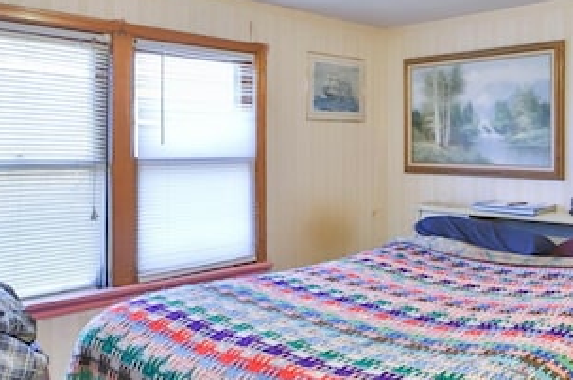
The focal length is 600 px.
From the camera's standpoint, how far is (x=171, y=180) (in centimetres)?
333

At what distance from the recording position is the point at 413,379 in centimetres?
144

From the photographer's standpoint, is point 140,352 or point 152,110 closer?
point 140,352

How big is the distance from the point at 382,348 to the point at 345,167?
263 cm

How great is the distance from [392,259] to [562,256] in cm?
83

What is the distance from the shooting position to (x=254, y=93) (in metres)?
3.69

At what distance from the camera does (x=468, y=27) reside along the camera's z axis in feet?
13.3

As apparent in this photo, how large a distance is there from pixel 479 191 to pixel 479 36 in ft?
3.33

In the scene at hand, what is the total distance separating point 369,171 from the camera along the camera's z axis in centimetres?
443

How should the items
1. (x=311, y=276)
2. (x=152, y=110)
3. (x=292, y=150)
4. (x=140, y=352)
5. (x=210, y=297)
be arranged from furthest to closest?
(x=292, y=150)
(x=152, y=110)
(x=311, y=276)
(x=210, y=297)
(x=140, y=352)

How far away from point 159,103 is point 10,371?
64.1 inches

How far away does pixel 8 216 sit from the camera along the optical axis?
2.71 metres

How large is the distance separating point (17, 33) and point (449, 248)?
7.95ft

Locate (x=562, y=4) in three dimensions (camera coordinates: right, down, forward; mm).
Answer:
(1618, -1091, 3625)

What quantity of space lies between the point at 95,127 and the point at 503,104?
2517 millimetres

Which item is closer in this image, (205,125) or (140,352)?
(140,352)

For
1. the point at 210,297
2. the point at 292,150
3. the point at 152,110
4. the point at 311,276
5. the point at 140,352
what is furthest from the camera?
the point at 292,150

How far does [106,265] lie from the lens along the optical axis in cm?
306

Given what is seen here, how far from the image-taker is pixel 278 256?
3.89m

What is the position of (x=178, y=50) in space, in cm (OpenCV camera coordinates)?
(-61, -78, 331)

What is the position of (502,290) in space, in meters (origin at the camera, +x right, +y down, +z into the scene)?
(0.87, 0.41, 2.47)

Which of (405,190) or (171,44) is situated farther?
(405,190)

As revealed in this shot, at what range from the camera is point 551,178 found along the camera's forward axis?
3712mm
